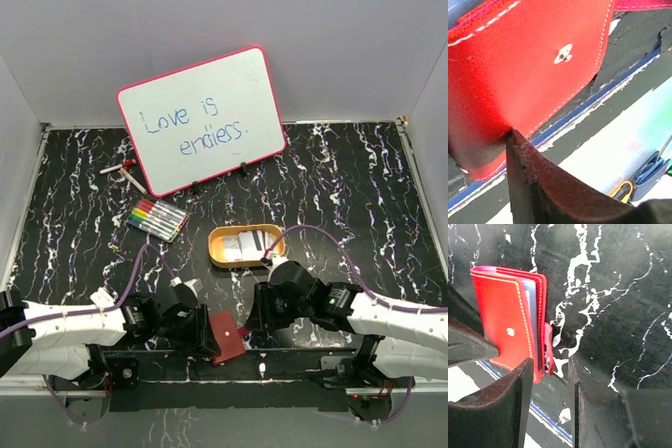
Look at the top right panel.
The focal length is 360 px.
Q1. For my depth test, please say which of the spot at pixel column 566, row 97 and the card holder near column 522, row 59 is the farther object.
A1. spot at pixel column 566, row 97

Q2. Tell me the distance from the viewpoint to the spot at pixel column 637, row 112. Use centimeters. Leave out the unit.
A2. 37.4

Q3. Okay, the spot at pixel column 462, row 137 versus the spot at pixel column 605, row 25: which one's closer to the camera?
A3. spot at pixel column 462, row 137

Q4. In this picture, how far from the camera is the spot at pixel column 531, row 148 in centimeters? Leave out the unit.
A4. 11.3

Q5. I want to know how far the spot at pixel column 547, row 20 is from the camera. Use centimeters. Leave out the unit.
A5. 9.4

